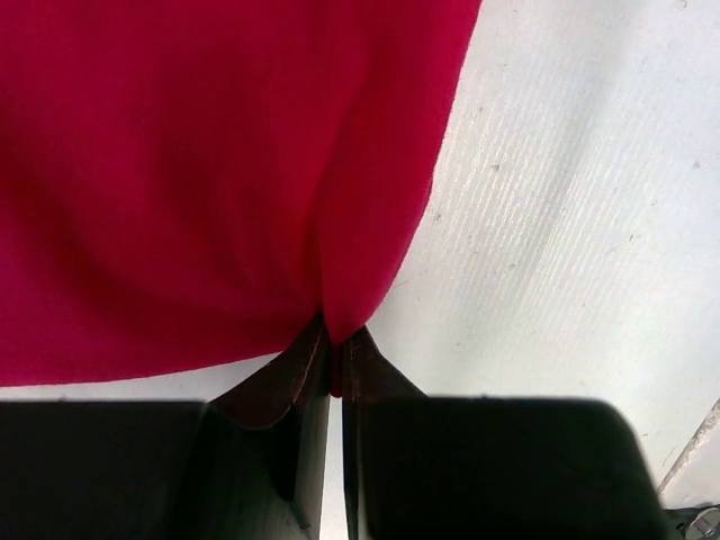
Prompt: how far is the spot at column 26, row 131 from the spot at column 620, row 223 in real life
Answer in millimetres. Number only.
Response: 197

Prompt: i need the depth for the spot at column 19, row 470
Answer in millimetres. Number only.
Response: 31

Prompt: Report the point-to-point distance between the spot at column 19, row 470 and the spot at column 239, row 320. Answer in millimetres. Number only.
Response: 112

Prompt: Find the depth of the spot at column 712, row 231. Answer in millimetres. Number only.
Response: 186

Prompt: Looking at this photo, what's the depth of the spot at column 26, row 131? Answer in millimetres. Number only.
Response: 110

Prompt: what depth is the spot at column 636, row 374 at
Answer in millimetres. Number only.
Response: 214

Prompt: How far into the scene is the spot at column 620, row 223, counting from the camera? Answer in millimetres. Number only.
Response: 170

